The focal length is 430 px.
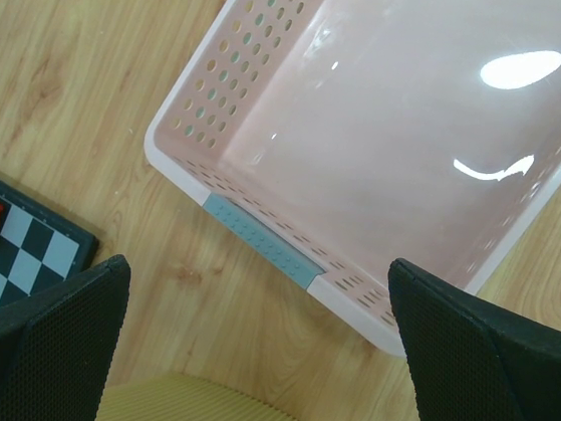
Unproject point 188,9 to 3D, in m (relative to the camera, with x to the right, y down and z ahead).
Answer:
(-0.092, -0.200, 0.425)

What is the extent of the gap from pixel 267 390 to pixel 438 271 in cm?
16.4

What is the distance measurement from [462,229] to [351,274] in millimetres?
96

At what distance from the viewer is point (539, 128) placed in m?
0.30

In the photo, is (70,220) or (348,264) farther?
(70,220)

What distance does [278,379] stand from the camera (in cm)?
35.0

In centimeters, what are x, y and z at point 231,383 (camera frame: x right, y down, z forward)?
(-4.2, 14.6, 36.3)

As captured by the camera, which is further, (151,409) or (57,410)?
(151,409)

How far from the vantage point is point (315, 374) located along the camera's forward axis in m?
0.34

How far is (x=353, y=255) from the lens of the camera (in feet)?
1.02

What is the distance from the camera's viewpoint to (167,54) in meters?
0.43

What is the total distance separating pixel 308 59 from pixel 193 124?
109 millimetres

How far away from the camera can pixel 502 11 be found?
1.016 ft

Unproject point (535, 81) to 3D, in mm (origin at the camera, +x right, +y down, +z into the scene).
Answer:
(174, -88, 303)

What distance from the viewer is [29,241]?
433 mm

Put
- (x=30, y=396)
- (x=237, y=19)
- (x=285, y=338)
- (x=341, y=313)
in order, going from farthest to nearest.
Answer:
(x=285, y=338) → (x=237, y=19) → (x=341, y=313) → (x=30, y=396)

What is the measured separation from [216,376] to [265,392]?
0.150 feet

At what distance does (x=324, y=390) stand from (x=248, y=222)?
0.555 ft

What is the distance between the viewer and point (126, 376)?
398 mm

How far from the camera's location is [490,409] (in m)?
0.09

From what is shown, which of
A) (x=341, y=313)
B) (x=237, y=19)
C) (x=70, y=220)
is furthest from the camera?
(x=70, y=220)

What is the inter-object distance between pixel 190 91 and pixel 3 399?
0.23 meters

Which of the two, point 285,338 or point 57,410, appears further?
point 285,338
